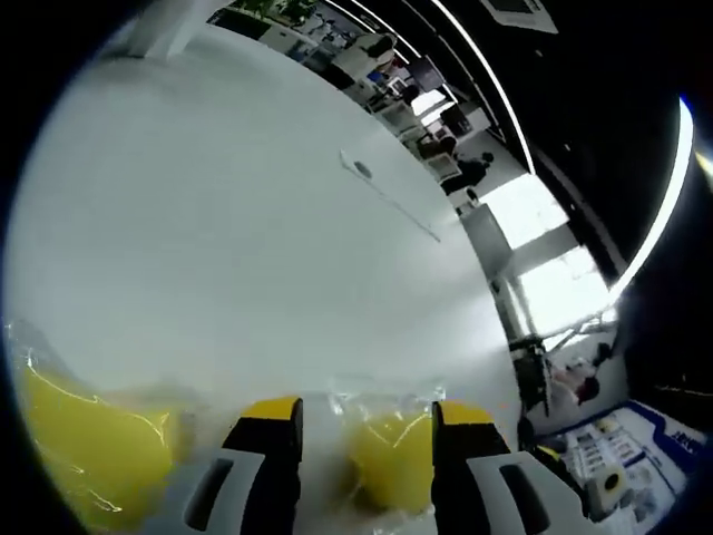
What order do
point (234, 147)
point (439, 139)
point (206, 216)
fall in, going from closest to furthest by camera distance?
point (206, 216), point (234, 147), point (439, 139)

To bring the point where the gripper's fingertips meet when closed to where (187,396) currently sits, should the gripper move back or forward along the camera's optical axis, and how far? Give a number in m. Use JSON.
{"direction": "back", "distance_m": 0.046}

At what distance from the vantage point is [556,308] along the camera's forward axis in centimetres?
336.6

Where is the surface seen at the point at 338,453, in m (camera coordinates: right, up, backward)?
(-0.020, -0.103, -0.124)

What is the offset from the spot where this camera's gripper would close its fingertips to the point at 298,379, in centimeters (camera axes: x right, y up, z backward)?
(-4.0, -0.3, -0.7)

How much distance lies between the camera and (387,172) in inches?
17.72

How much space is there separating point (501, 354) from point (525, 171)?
564.9 cm

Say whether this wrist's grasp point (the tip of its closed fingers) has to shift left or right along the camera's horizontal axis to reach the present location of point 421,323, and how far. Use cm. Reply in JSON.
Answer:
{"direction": "right", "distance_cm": 6.6}

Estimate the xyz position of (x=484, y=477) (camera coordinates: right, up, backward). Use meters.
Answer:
(0.034, -0.055, -0.048)

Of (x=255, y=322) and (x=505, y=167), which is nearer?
(x=255, y=322)

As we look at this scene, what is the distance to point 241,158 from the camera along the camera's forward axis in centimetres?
16.4

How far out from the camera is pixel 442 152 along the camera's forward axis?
2449 mm

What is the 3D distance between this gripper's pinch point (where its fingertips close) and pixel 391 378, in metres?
0.078

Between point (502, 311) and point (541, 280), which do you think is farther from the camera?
point (541, 280)

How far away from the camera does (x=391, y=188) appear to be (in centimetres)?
41.9

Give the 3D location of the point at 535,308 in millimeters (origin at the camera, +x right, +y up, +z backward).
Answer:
(3135, -314, -3643)

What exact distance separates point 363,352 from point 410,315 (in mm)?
97

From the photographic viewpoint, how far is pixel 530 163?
366.3 centimetres

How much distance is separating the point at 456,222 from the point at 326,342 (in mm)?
847

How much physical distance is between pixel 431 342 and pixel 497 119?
6258mm

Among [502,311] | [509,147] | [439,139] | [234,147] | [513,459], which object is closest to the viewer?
[513,459]

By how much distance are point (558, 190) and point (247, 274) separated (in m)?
5.599

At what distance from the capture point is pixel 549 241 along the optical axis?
3.656 m

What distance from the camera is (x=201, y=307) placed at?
103mm

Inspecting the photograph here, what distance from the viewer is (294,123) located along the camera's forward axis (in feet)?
0.854

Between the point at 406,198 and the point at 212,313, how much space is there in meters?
0.435

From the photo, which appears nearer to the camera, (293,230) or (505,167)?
(293,230)
